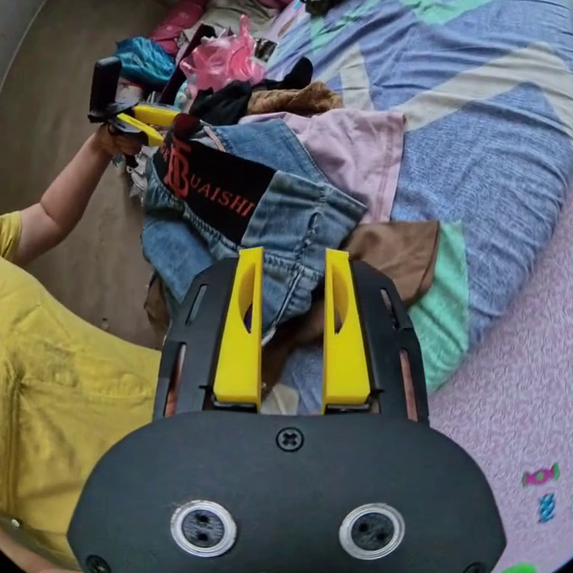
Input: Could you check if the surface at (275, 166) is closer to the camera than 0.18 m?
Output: nope
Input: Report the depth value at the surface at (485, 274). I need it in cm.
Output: The camera is separated from the surface at (485, 274) by 15.1 cm.
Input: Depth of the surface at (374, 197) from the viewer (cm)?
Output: The distance between the lens and the surface at (374, 197) is 23.4 cm.
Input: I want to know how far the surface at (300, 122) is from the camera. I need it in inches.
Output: The surface at (300, 122) has a depth from the camera of 11.7 in.
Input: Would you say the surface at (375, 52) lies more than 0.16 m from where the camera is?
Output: yep
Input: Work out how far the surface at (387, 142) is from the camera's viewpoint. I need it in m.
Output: The distance from the camera to the surface at (387, 142) is 0.222 m.
